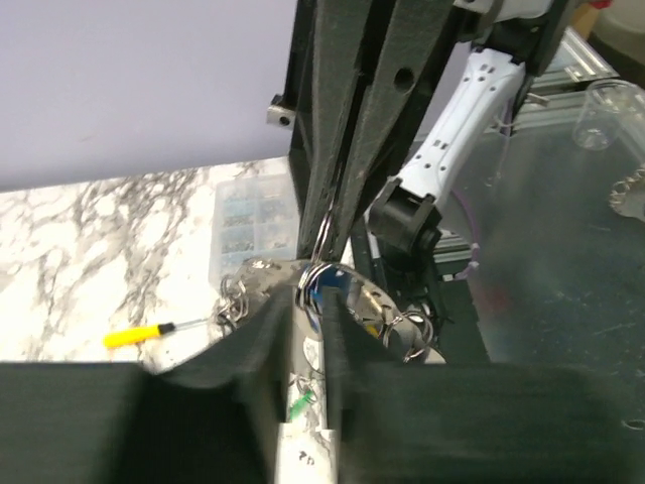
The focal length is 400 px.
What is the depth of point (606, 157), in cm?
69.0
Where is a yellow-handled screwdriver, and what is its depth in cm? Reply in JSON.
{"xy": [135, 335], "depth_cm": 54.6}
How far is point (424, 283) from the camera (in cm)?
56.3
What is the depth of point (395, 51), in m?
0.150
